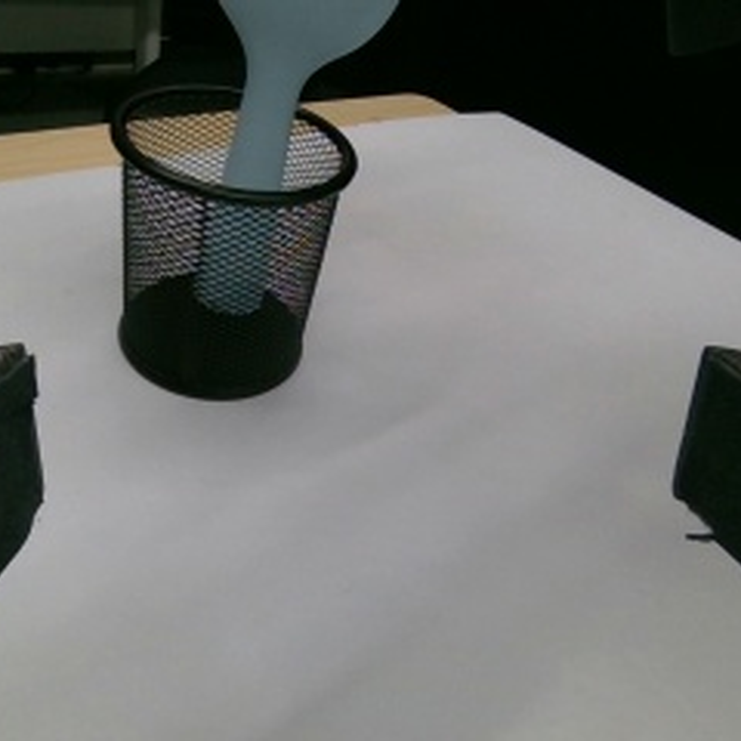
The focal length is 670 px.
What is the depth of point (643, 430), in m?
0.323
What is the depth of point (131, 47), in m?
1.700
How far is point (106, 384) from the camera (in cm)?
27.7
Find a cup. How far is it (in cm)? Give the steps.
Location: (226, 242)
Edge pixels: (125, 242), (325, 242)
Apparent size = 325 − 125 = 200 px
Real size ≈ 7.5 cm
Depth = focal length × real size ÷ apparent size = 670 × 7.5 ÷ 200 = 25.1 cm
